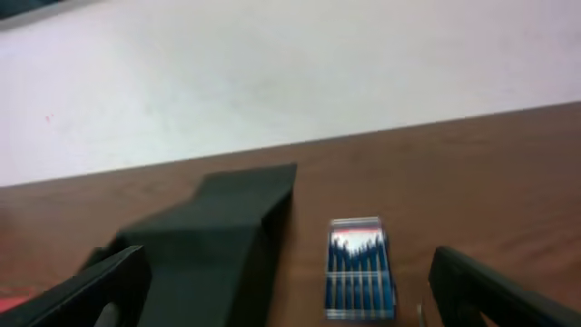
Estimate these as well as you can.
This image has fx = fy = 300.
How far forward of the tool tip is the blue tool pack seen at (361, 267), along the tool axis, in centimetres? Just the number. 19
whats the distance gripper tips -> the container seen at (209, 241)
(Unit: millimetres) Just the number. 294
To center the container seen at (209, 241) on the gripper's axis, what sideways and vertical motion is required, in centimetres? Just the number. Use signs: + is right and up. -10, -17
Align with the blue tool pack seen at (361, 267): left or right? right
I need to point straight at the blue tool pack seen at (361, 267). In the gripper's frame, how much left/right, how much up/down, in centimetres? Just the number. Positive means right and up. 8, -18
